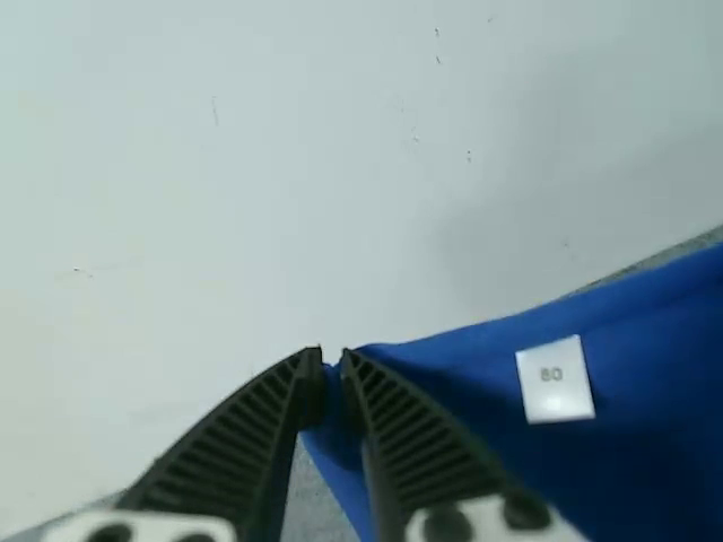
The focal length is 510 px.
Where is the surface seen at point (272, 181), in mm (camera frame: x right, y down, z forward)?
(-45, -46, 261)

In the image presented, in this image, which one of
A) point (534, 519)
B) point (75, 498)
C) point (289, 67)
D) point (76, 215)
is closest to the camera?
point (534, 519)

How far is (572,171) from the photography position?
278 mm

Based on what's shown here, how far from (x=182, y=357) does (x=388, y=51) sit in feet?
0.751

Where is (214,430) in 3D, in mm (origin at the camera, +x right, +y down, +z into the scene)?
(-28, 30, 97)

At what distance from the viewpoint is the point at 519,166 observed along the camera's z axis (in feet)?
0.893

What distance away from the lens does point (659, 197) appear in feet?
0.981

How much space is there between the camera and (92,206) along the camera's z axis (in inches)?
10.29

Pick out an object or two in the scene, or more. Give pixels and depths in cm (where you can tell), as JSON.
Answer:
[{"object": "pale wall", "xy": [339, 169], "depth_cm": 26.1}, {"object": "small white tag", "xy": [554, 378]}]

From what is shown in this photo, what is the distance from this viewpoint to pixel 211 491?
83 millimetres

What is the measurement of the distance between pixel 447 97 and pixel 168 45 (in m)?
0.129

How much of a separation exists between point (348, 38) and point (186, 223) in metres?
0.125

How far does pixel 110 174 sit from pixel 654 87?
0.895 ft

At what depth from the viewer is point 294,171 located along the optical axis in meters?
0.259

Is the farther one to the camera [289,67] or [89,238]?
[89,238]

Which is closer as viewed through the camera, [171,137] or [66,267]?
[171,137]

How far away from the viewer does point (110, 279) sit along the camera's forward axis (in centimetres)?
28.8

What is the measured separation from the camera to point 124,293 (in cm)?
29.5
